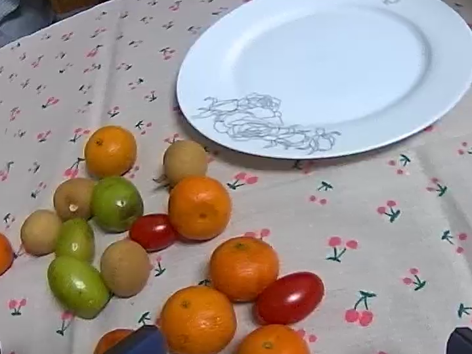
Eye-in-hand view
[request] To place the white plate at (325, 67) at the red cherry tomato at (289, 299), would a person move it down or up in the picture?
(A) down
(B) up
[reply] (A) down
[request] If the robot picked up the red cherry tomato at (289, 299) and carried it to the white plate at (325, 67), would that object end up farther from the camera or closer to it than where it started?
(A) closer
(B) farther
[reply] (B) farther
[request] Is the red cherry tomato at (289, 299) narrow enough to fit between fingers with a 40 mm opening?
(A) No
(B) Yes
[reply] (B) Yes
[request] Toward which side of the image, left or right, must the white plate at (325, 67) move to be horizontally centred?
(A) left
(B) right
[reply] (A) left
